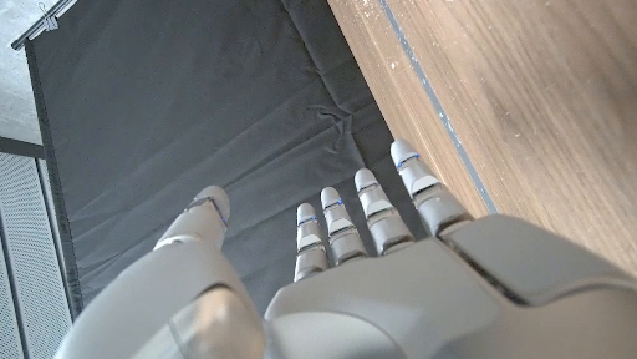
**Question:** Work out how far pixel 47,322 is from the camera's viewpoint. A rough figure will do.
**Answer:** 111 centimeters.

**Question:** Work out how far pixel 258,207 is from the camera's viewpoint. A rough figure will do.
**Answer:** 60 centimeters.

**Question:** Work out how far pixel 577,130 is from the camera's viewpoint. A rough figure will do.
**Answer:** 15 centimeters.

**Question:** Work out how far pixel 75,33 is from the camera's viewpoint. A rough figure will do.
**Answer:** 82 centimeters.

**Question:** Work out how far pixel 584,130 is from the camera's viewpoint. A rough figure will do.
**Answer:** 14 centimeters.

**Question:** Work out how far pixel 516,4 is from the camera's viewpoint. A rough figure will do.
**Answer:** 15 centimeters.

